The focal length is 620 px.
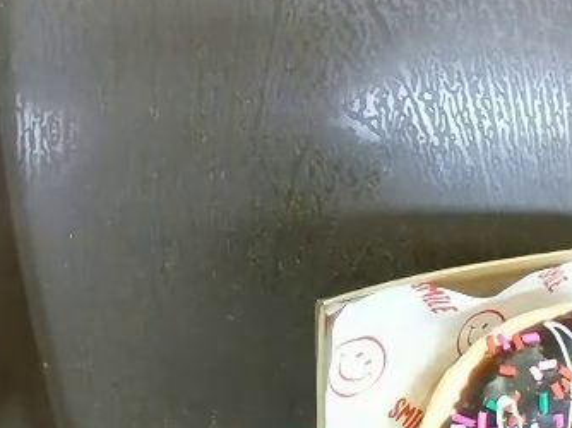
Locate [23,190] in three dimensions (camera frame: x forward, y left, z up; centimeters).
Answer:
(20.6, 9.3, 1.0)

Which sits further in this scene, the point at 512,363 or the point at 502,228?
the point at 502,228

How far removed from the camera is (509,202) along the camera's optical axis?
0.626ft

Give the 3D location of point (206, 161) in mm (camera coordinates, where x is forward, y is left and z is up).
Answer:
(198, 26, 17)

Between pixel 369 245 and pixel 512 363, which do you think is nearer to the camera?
pixel 512 363

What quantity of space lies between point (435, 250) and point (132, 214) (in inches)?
3.96

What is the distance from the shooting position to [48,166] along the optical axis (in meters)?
0.203

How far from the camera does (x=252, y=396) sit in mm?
214

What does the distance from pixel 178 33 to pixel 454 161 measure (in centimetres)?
9.6

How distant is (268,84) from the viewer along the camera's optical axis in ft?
0.626

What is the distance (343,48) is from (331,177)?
4.0cm

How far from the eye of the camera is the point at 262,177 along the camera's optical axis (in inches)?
7.75

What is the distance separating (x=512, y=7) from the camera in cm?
17.8

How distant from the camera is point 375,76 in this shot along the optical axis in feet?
0.613

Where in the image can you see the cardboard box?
[512,267]

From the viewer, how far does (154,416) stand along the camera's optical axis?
22.0 cm

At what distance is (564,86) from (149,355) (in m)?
0.168
